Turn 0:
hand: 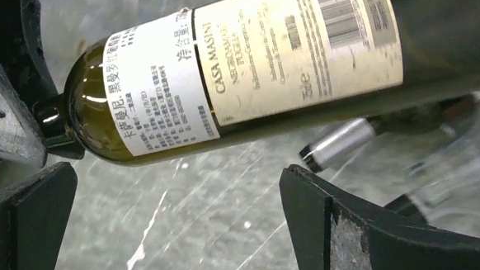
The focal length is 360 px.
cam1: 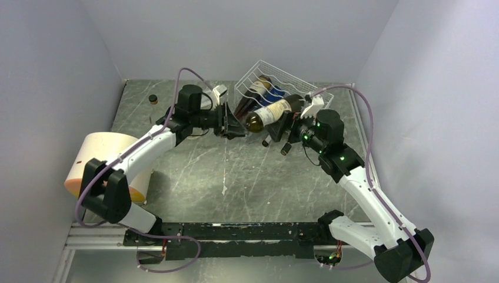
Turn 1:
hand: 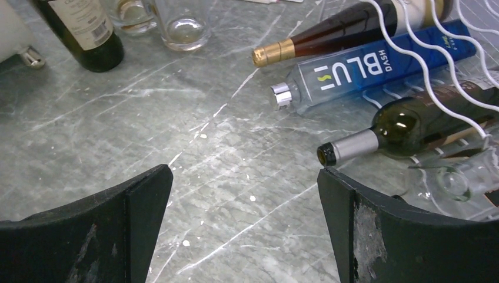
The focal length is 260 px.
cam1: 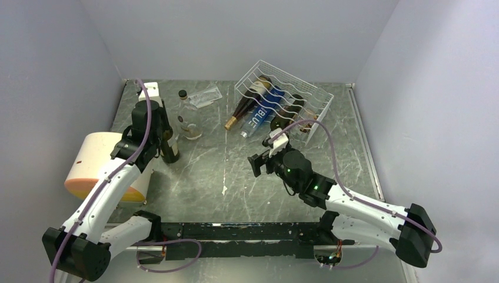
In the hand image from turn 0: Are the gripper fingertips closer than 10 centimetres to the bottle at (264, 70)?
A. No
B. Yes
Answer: B
